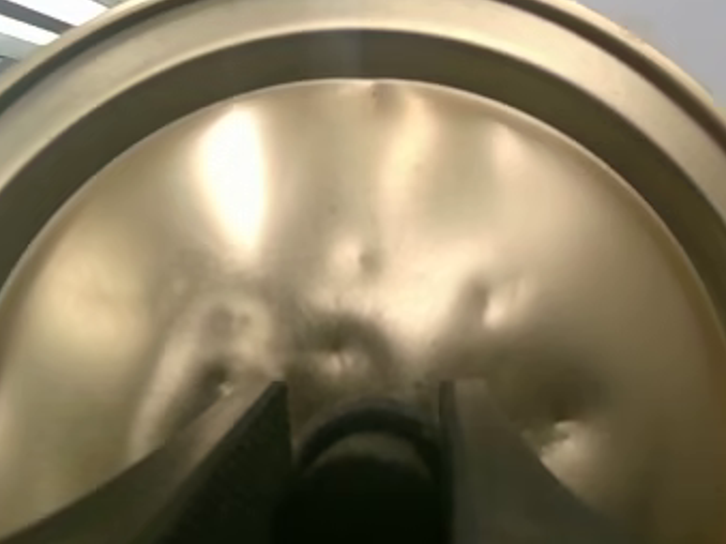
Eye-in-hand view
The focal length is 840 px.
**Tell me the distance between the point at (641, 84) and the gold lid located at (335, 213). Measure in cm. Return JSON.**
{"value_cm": 5.6}

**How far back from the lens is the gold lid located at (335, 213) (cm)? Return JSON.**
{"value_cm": 14.3}

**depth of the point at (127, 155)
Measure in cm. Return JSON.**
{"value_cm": 14.3}

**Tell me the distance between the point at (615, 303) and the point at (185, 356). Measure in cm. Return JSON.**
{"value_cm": 7.3}

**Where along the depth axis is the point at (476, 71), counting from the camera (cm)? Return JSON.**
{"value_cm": 13.8}

